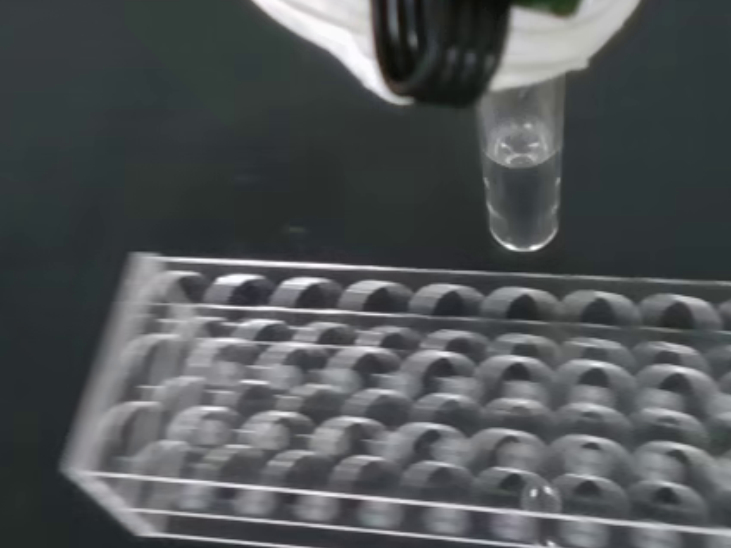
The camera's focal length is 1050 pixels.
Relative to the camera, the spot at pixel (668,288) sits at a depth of 0.403 m.
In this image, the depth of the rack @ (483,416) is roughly 0.390 m.
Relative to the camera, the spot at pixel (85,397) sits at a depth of 0.423 m.
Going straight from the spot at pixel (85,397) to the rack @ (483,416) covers 0.158 m.
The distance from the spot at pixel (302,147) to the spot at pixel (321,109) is 0.022 m.
